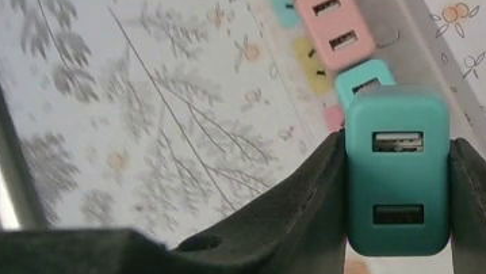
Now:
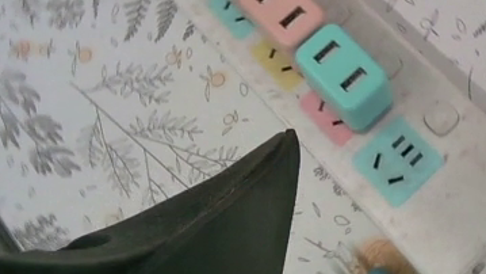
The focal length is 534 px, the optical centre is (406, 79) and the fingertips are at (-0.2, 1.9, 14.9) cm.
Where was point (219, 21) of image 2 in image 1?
[269, 0]
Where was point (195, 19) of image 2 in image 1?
out of view
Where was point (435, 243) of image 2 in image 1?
out of view
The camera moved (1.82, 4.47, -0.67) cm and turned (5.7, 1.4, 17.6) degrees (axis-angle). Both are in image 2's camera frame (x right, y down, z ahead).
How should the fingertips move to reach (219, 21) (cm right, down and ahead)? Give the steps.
Match in image 1: (269, 0)
Lens distortion: small
Without the rotation = (269, 0) rotated by (-5.7, -1.4, -17.6) degrees = (247, 99)
Parallax in y = 99 - 21 = 78 px
Pixels from centre = 99 - 79 = 20 px
Depth = (focal length * move down - pixels from centre * move ahead) / parallax = (534 * 4.47 - 20 * (-0.67)) / 78 = (2386.98 - (-13.4)) / 78 = 2400.38 / 78 = 30.8 cm
Right of the camera = (x - centre x) * depth / focal length = (219 - 406) * 30.8 / 534 = -10.8 cm
Down from the camera = (y - centre y) * depth / focal length = (21 - 79) * 30.8 / 534 = -3.3 cm
From the fingertips = (right, down, depth) - fingertips = (-10.8, -3.3, 30.8) - (-0.2, 1.9, 14.9) = (-10.6, -5.2, 15.9) cm
Between the fingers? no
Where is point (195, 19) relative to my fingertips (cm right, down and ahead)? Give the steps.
Match in image 1: out of view, so can't triangulate
Estimated depth ~ 30.0 cm
Right of the camera = (x - centre x) * depth / focal length = (195 - 406) * 30.0 / 534 = -11.9 cm
Down from the camera = (y - centre y) * depth / focal length = (19 - 79) * 30.0 / 534 = -3.4 cm
From the fingertips = (right, down, depth) - fingertips = (-11.9, -3.4, 30.0) - (-0.2, 1.9, 14.9) = (-11.7, -5.3, 15.1) cm
Between the fingers? no
